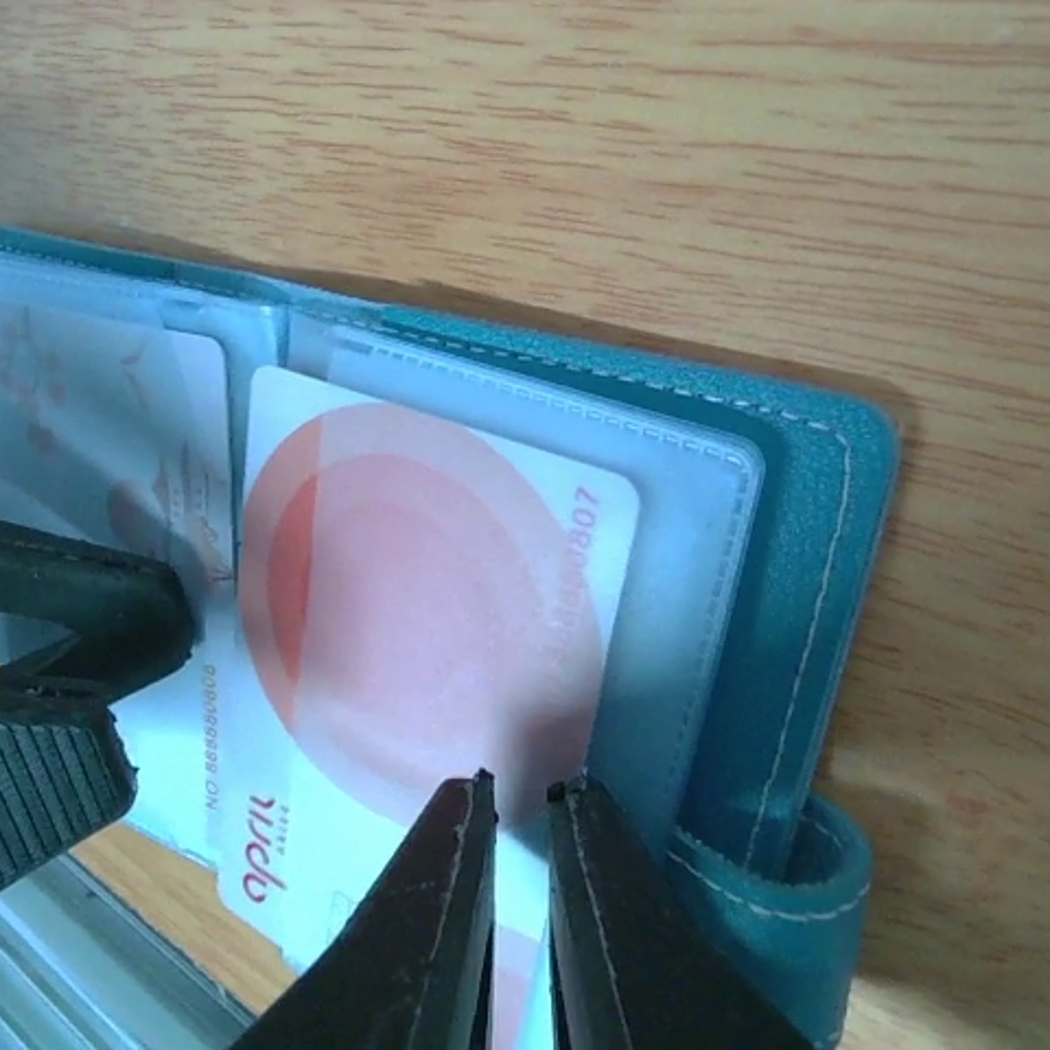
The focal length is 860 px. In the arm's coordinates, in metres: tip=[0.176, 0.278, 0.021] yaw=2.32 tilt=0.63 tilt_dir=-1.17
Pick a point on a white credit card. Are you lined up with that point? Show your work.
White credit card: pixel (432, 563)
Spot straight below the gripper: (535, 812)
Gap right in the picture ≈ -0.014 m
Gap up in the picture ≈ 0.027 m
Picture right, in the arm's axes = (cos(yaw), sin(yaw)) = (cos(2.32), sin(2.32)) = (-0.681, 0.732)
Picture up, in the arm's axes = (-sin(yaw), cos(yaw)) = (-0.732, -0.681)
Move = gap right * picture right + gap up * picture up = -0.014 * (-0.681, 0.732) + 0.027 * (-0.732, -0.681) = (-0.010, -0.029) m
New position = tip + move = (0.176, 0.278) + (-0.010, -0.029) = (0.166, 0.249) m
Length of the move = sqrt((-0.010)^2 + (-0.029)^2) = 0.031 m
Lined up (within 0.02 m)? 0.031 >= 0.02, so no
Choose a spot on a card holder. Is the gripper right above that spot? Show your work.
Card holder: pixel (768, 862)
Spot straight below the gripper: (535, 812)
Gap right in the picture ≈ 0.025 m
Gap up in the picture ≈ 0.001 m
Picture right, in the arm's axes = (cos(yaw), sin(yaw)) = (cos(2.32), sin(2.32)) = (-0.681, 0.732)
Picture up, in the arm's axes = (-sin(yaw), cos(yaw)) = (-0.732, -0.681)
Move = gap right * picture right + gap up * picture up = 0.025 * (-0.681, 0.732) + 0.001 * (-0.732, -0.681) = (-0.018, 0.018) m
New position = tip + move = (0.176, 0.278) + (-0.018, 0.018) = (0.158, 0.296) m
Length of the move = sqrt((-0.018)^2 + 0.018^2) = 0.025 m
Lined up (within 0.02 m)? 0.025 >= 0.02, so no
